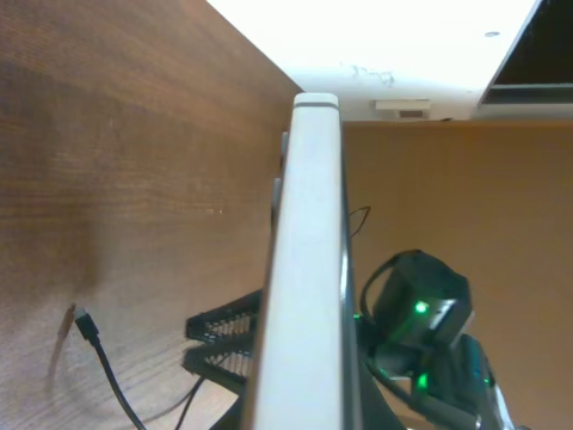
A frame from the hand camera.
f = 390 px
Prompt: Please tell me whether the point at (167, 67) or the point at (271, 116) is farther from the camera.
Response: The point at (271, 116)

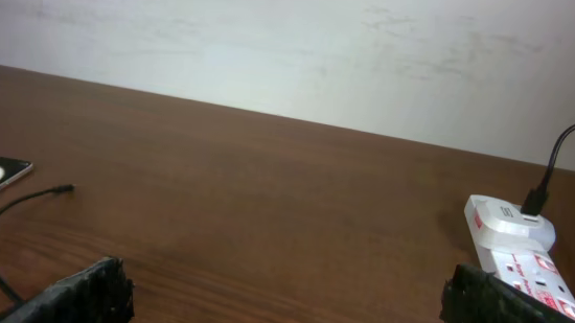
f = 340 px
Prompt: Please tell me whether the point at (69, 300) or the point at (566, 290) is farther from the camera.
Response: The point at (566, 290)

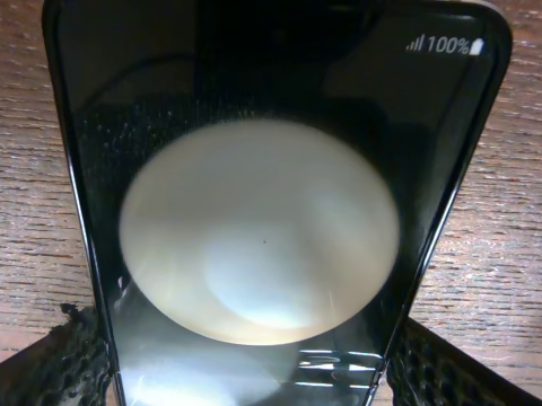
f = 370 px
Prompt: Please tell me whether the point at (116, 359) or the point at (254, 164) is farther from the camera.
Response: The point at (116, 359)

